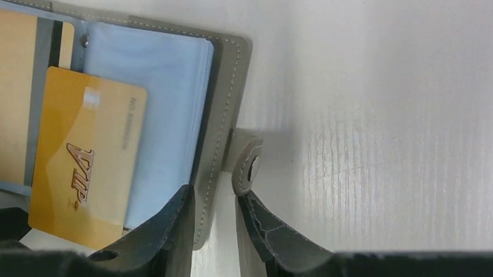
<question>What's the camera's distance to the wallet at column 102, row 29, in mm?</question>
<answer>About 158 mm</answer>
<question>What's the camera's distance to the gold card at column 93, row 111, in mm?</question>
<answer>About 161 mm</answer>
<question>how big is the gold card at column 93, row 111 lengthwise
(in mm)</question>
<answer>About 84 mm</answer>
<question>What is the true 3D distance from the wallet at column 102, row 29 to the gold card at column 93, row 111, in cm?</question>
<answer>About 3.9 cm</answer>
